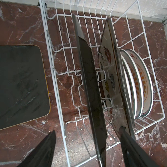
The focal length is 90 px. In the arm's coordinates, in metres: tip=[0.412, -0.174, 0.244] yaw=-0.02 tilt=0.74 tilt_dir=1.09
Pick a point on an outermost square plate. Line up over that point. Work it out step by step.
Outermost square plate: at (89, 81)
Going straight down, the gripper lands at: (60, 112)
Error right in the picture ≈ 0.012 m
Error up in the picture ≈ 0.058 m
Picture right, in the arm's axes = (cos(yaw), sin(yaw)) = (cos(-0.02), sin(-0.02)) = (1.000, -0.020)
Picture up, in the arm's axes = (-sin(yaw), cos(yaw)) = (0.020, 1.000)
Move = error right * picture right + error up * picture up = 0.012 * (1.000, -0.020) + 0.058 * (0.020, 1.000) = (0.013, 0.058) m
Goal = tip + move = (0.412, -0.174) + (0.013, 0.058) = (0.425, -0.116) m
Length of the move = sqrt(0.013^2 + 0.058^2) = 0.059 m
Lined up before moving (within 0.02 m)? 0.059 >= 0.02, so no
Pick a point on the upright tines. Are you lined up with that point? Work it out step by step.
Upright tines: at (73, 80)
Going straight down, the gripper lands at: (60, 112)
Error right in the picture ≈ 0.040 m
Error up in the picture ≈ 0.103 m
Picture right, in the arm's axes = (cos(yaw), sin(yaw)) = (cos(-0.02), sin(-0.02)) = (1.000, -0.020)
Picture up, in the arm's axes = (-sin(yaw), cos(yaw)) = (0.020, 1.000)
Move = error right * picture right + error up * picture up = 0.040 * (1.000, -0.020) + 0.103 * (0.020, 1.000) = (0.042, 0.102) m
Goal = tip + move = (0.412, -0.174) + (0.042, 0.102) = (0.454, -0.072) m
Length of the move = sqrt(0.042^2 + 0.102^2) = 0.110 m
Lined up (within 0.02 m)? 0.110 >= 0.02, so no
